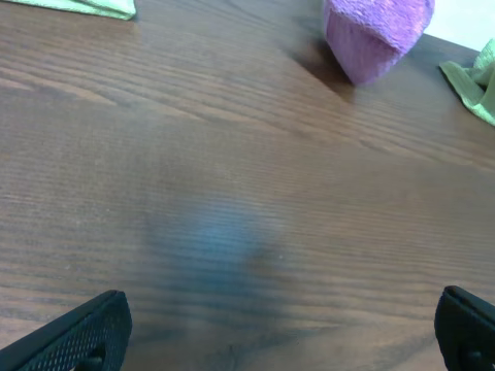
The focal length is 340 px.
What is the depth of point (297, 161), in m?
0.32
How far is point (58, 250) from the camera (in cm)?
20.3
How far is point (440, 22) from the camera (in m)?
0.64
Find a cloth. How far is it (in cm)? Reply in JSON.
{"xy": [375, 37], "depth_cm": 34.6}
